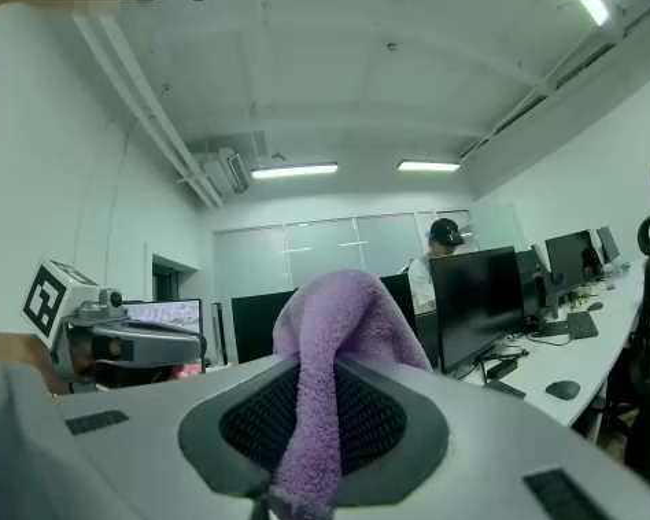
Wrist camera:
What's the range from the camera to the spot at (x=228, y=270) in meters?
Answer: 3.09m.
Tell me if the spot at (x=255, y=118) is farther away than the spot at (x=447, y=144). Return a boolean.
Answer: False
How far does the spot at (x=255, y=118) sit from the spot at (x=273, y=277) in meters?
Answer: 2.38m.
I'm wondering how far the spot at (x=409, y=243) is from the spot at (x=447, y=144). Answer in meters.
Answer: 2.23m.
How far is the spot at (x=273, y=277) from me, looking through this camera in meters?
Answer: 3.18m.
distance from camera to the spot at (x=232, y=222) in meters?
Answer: 3.20m.
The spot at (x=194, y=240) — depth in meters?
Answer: 2.91m.
